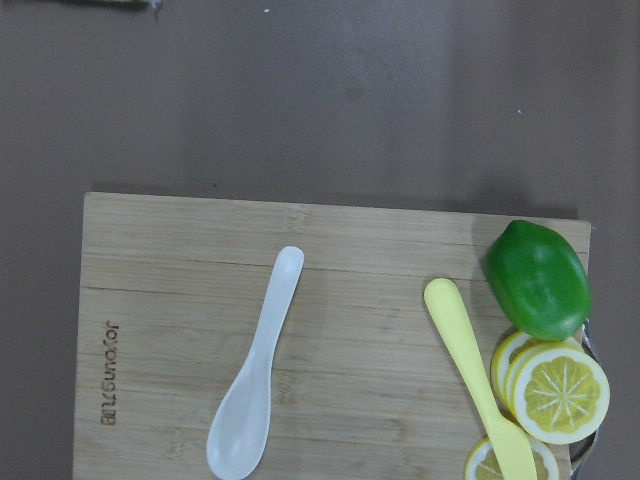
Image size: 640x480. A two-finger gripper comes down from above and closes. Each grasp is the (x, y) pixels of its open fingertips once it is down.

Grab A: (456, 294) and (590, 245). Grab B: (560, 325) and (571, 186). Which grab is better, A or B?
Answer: A

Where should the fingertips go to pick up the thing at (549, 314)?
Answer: [[472, 305], [584, 259]]

